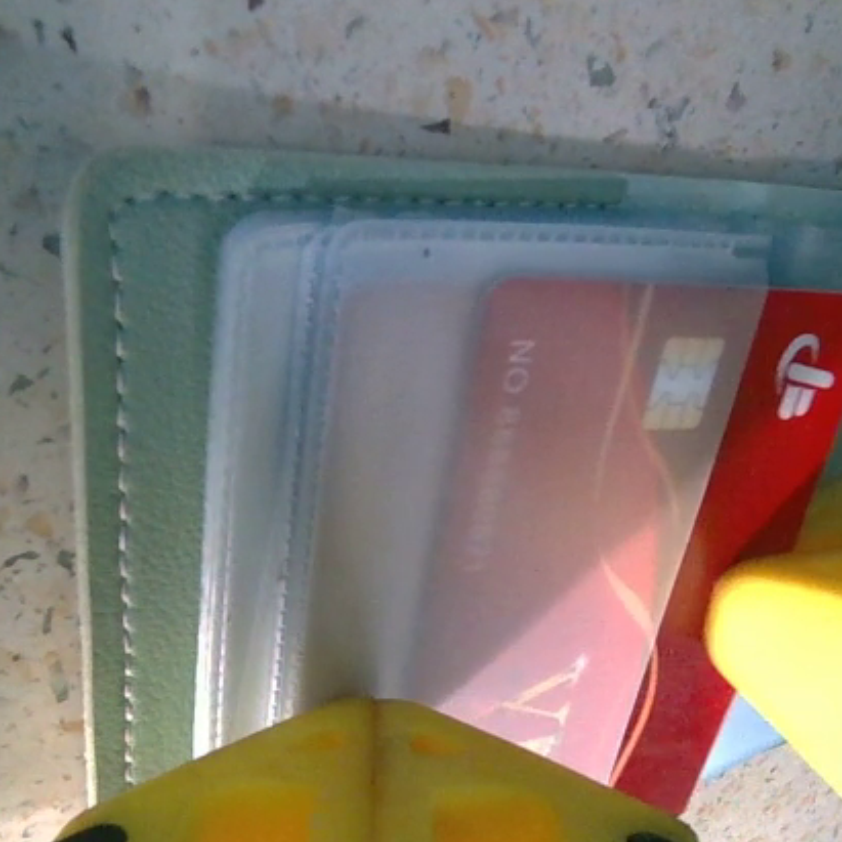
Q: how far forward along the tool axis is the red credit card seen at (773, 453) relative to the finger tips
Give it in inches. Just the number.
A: 0.9
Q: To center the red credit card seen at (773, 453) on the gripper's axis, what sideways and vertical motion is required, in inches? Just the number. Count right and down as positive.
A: [2.0, -1.1]
